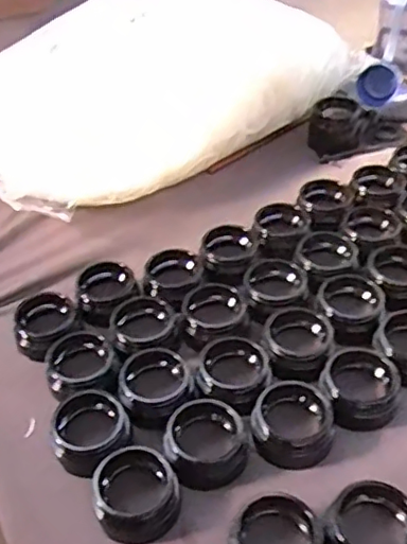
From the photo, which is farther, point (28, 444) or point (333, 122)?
point (333, 122)

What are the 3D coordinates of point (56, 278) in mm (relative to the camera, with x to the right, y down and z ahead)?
(-161, 7, 678)

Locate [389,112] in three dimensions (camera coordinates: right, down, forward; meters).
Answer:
(0.266, -0.228, 0.921)

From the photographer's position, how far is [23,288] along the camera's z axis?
66.3 centimetres

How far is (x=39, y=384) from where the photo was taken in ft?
1.865

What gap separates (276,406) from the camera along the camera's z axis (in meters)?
0.518

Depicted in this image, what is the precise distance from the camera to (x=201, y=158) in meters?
0.790

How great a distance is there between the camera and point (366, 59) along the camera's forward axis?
869 mm

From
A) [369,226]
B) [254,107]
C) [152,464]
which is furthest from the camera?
[254,107]

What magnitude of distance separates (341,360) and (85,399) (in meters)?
0.226

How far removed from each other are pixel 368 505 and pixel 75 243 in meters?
0.433

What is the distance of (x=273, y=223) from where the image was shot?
71.2cm

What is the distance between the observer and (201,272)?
644 millimetres

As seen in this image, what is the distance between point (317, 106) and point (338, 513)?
57.6cm

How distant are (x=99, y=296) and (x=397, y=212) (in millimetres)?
343

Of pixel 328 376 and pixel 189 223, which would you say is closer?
pixel 328 376

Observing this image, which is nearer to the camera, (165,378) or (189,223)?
(165,378)

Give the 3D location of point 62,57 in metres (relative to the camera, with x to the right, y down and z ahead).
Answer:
(-0.186, -0.281, 0.825)

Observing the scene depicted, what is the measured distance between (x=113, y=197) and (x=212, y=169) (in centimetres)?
13.8

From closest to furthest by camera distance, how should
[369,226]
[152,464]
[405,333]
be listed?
[152,464] < [405,333] < [369,226]

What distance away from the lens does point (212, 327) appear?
602 millimetres

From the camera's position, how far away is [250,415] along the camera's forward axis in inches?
20.80

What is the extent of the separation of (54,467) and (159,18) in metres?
0.565
